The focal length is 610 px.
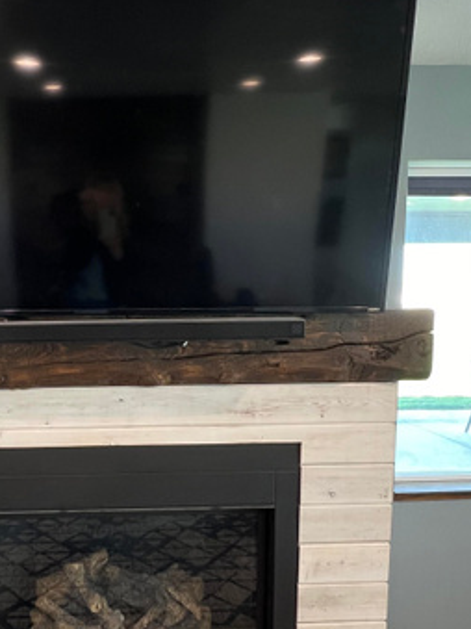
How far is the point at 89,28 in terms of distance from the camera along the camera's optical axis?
1490 millimetres

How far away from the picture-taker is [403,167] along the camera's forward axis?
2.50 m

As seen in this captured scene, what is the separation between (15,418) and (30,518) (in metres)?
0.34

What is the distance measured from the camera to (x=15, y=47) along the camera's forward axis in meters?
1.45

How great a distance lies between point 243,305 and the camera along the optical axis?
1640mm

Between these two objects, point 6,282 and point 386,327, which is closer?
point 6,282

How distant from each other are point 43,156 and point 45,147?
0.02 meters

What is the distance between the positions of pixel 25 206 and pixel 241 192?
0.55 m

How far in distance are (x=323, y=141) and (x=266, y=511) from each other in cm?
104

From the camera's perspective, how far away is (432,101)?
249 centimetres

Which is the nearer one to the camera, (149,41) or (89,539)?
(149,41)

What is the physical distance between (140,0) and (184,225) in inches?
21.2

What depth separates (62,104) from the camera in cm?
149

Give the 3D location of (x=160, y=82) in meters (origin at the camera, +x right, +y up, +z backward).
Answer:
(-0.20, 0.57, -1.54)

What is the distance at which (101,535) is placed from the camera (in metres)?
1.84

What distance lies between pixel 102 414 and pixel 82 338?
0.27 metres

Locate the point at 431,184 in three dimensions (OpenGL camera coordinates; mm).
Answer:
(747, 504, -2671)

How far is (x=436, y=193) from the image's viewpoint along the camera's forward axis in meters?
2.69

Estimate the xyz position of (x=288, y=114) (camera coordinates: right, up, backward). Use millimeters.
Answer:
(114, 496, -1625)

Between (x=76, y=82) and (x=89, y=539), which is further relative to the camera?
(x=89, y=539)

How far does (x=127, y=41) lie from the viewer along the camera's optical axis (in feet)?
4.97
